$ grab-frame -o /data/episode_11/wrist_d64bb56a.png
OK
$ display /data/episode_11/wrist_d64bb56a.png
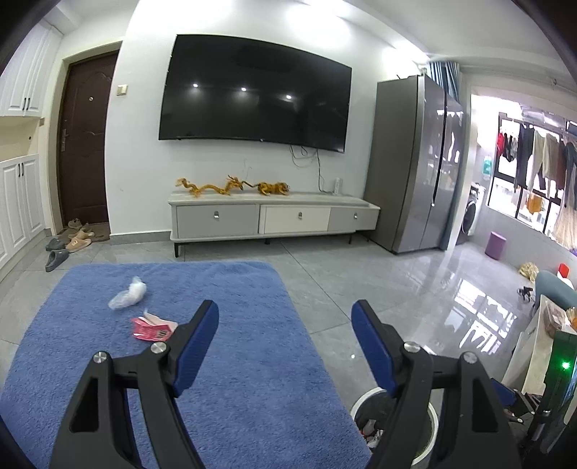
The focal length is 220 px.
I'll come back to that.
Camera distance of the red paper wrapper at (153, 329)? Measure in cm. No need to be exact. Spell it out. Twenty-eight centimetres
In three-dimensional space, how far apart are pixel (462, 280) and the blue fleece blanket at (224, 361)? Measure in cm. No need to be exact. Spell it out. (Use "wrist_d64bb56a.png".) Two hundred sixteen centimetres
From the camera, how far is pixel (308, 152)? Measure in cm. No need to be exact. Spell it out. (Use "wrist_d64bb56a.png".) One hundred eighty centimetres
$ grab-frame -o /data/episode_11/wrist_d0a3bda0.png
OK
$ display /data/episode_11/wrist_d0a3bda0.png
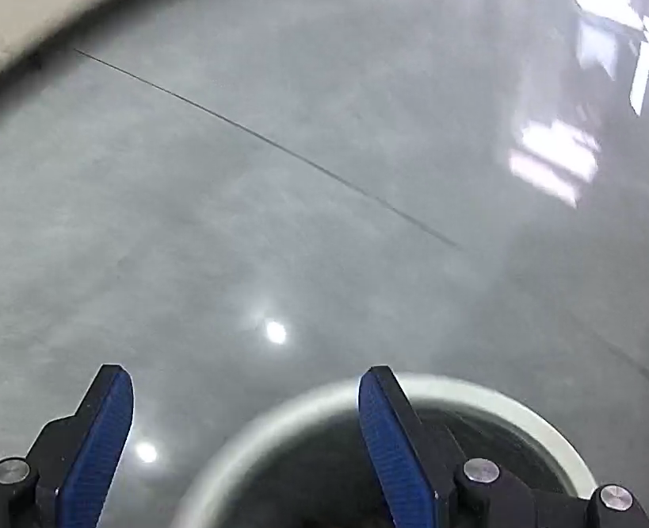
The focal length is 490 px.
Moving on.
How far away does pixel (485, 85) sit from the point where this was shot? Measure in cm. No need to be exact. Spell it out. Eighty-four centimetres
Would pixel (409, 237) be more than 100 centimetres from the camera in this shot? No
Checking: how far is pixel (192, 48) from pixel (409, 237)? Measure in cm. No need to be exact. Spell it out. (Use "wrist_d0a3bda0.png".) Eighty centimetres
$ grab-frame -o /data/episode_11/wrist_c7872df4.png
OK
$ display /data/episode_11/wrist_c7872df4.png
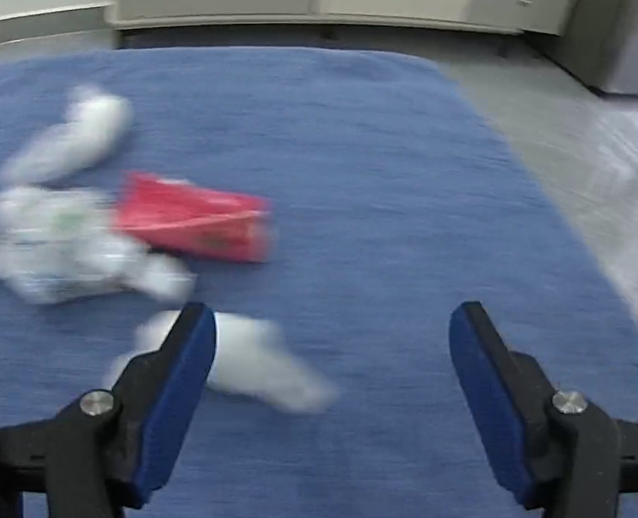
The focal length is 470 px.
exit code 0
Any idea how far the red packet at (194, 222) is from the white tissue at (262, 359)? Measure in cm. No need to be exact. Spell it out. Seven centimetres
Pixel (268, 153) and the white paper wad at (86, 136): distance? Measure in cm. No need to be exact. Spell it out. Twelve centimetres
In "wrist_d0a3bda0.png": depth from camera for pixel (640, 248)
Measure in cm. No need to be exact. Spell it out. Sixty centimetres
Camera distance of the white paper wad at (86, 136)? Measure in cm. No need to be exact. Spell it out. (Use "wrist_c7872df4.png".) Twenty-five centimetres
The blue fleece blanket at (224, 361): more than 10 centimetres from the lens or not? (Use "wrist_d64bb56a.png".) Yes
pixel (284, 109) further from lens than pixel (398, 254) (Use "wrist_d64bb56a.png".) No
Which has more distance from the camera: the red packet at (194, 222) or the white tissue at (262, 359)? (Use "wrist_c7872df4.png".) The red packet
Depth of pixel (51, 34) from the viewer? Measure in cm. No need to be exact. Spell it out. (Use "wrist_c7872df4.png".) One hundred thirty centimetres
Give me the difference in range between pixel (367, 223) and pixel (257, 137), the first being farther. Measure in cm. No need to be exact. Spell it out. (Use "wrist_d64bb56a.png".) Forty-eight centimetres
